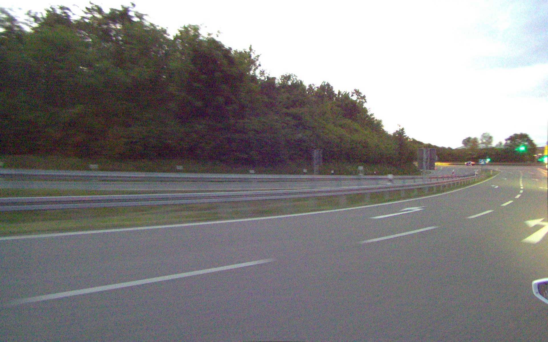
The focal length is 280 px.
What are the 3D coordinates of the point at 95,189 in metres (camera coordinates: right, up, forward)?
(-6.78, -0.61, 10.57)

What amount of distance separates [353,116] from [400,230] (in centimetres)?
5450

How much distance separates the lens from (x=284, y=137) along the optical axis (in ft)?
96.6

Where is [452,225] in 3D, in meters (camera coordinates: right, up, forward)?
(5.17, -1.47, 8.24)

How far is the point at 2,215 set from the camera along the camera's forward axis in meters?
8.01

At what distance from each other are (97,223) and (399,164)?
5545cm

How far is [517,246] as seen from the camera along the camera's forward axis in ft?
19.3

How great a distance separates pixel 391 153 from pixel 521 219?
145 feet

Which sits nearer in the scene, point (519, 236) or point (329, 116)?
point (519, 236)

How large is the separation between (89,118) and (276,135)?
52.6 feet

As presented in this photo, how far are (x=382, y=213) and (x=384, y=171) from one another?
126 ft

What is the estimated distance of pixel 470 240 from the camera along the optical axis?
6.49 meters

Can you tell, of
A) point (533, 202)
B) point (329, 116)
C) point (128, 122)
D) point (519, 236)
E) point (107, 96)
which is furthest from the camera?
point (329, 116)

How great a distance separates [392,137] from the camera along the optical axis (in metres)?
64.3

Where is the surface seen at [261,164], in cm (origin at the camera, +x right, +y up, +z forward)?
(-142, 86, 2807)

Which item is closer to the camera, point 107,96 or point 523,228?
point 523,228

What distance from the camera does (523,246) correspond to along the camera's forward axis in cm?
595

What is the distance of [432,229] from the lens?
7562 millimetres

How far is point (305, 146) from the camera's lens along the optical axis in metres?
32.1

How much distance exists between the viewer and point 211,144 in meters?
24.2

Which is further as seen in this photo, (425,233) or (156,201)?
(156,201)

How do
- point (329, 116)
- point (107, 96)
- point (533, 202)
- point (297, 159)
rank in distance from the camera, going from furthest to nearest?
point (329, 116) > point (297, 159) > point (107, 96) > point (533, 202)

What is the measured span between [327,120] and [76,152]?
114 ft
